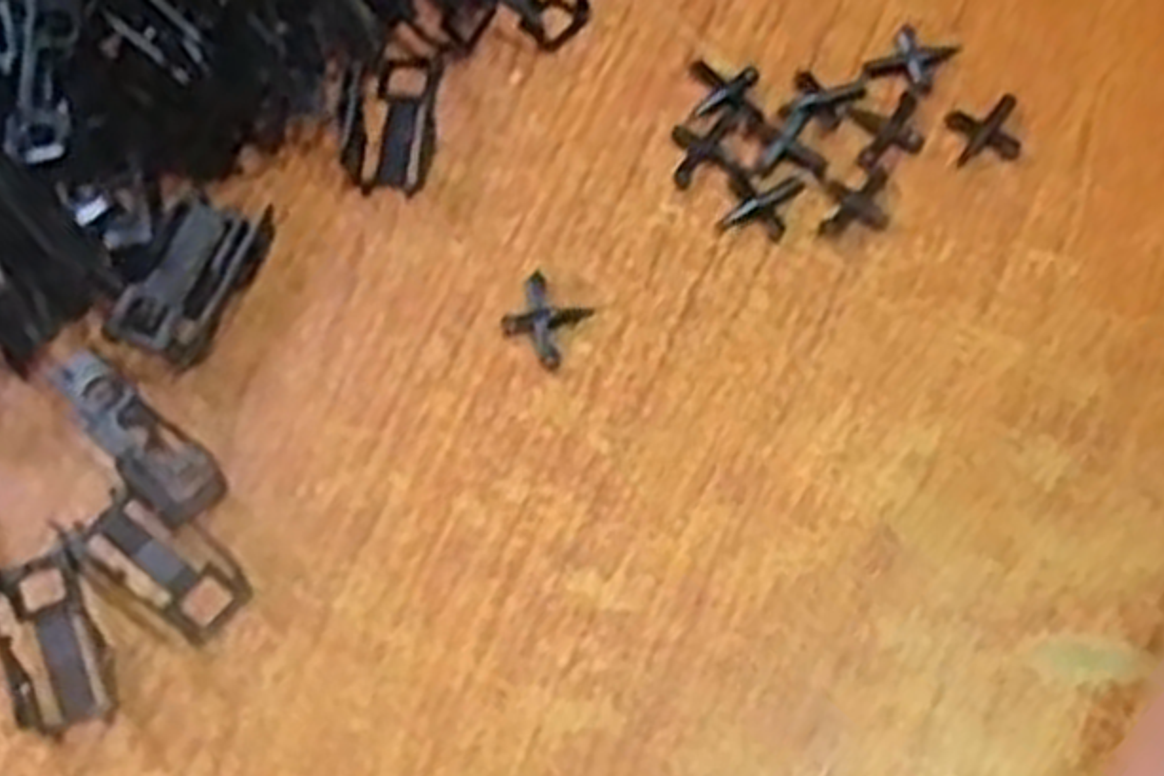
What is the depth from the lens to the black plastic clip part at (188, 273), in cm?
33.4
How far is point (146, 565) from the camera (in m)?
0.309
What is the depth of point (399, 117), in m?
0.350
